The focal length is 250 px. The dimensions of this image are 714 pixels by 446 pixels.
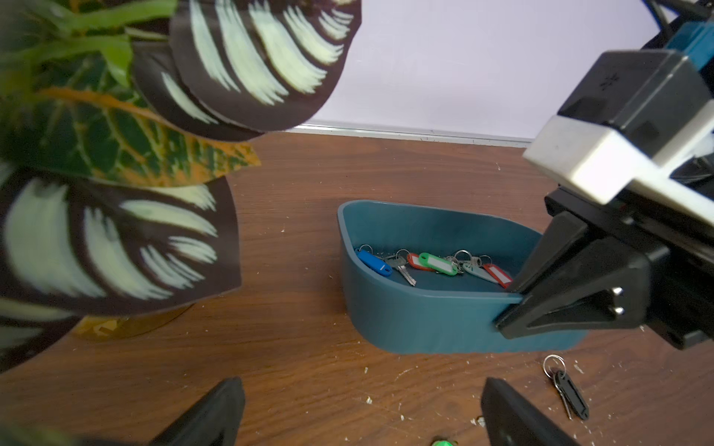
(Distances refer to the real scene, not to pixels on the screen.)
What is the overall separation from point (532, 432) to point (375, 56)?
0.435 metres

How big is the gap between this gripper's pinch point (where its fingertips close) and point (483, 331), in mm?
122

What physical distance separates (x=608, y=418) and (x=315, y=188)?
0.430m

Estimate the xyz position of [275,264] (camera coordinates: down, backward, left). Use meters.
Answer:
(0.025, -0.272, 0.089)

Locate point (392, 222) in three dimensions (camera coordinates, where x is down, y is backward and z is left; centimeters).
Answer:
(-1.9, -29.3, -4.1)

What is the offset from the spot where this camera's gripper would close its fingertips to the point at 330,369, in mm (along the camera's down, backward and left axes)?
(62, -138, 25)

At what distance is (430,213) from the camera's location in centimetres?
29.4

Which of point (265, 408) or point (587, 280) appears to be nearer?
point (587, 280)

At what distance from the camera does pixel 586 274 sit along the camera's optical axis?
0.139 metres

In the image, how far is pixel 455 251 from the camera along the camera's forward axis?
31.8 cm

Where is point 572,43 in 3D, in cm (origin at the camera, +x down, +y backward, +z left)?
(-31.5, -42.8, -36.5)

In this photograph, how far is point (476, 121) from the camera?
1.698 feet

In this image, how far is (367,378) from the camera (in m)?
0.237

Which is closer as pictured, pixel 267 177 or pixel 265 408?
pixel 265 408

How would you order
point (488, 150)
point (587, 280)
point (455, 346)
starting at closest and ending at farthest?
point (587, 280), point (455, 346), point (488, 150)

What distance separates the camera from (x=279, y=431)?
20.1cm

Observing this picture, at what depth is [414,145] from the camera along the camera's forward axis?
458 mm

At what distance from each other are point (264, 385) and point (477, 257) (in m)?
0.267

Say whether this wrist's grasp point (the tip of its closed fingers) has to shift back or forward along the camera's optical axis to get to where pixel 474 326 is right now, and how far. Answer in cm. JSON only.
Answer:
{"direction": "forward", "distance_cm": 7.9}

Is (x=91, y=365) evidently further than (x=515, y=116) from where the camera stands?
No

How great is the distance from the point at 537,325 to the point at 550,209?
0.077 metres

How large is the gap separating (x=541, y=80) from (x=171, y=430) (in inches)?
25.82

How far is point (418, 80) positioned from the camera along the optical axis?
1.384ft

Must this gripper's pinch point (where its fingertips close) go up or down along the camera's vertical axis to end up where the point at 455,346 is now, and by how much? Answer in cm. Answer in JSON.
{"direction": "down", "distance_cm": 2.3}

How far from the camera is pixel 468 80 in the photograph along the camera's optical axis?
17.32 inches

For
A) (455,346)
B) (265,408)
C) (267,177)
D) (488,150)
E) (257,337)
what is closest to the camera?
(455,346)

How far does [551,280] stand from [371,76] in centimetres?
37.4
